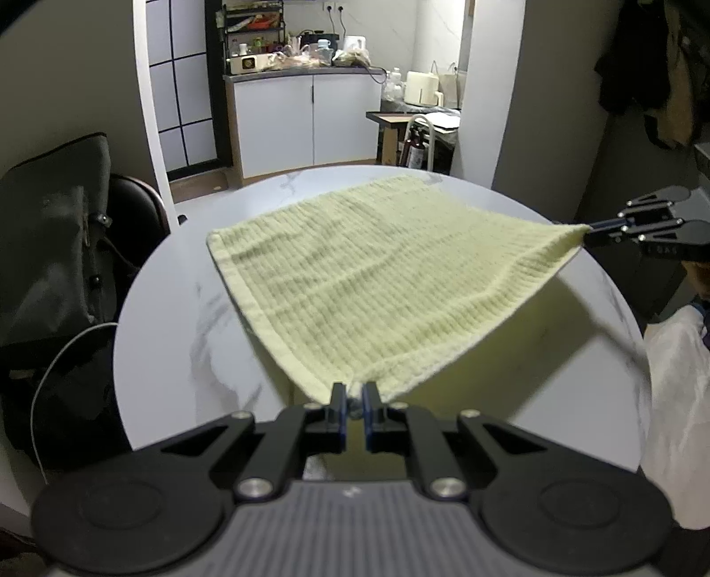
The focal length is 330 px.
Operator: For this image, determine the depth of pixel x=221, y=67.
Robot: ~65.8in
Operator: What's the camera depth reading for pixel x=404, y=307?
Robot: ~10.0in
Operator: What distance is pixel x=376, y=505 from the camera at?
Robot: ~2.2in
Operator: Please verify whether the lens is less than 39in from pixel x=219, y=78.
Robot: no
Operator: Camera-to-pixel x=334, y=268 range?
Robot: ~11.3in
Operator: Camera-to-pixel x=281, y=148 range?
Robot: ~72.5in
